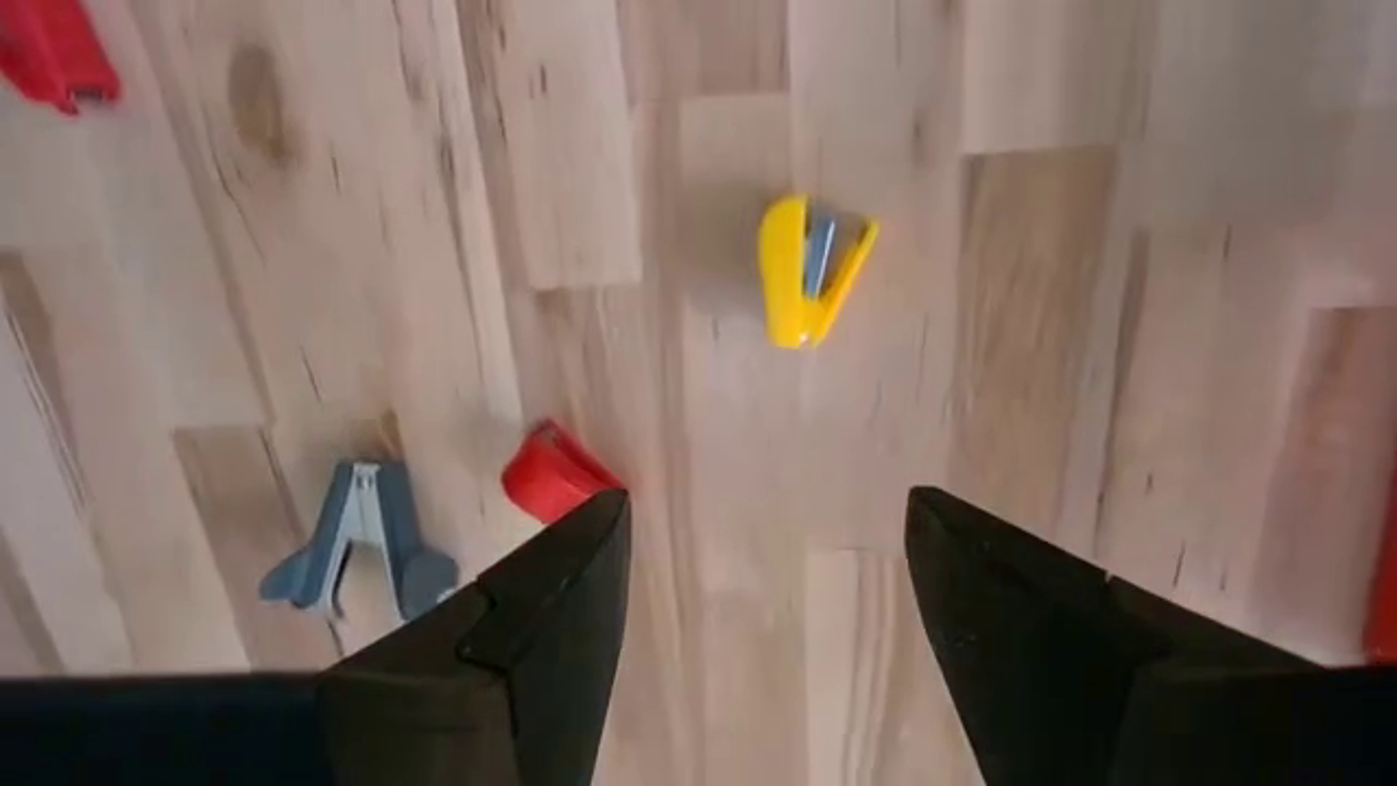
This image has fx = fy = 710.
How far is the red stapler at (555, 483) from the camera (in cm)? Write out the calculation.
True span ≈ 2.7 cm
Edge pixels: (528, 513), (586, 451)
Span in pixels = sqrt((586 - 528)^2 + (513 - 451)^2) = 85 px
Distance = focal length * true span / span in pixels = 710 * 2.7 / 85 = 22.6 cm
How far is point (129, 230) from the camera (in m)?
0.225
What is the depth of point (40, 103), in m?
0.215
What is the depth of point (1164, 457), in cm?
20.4
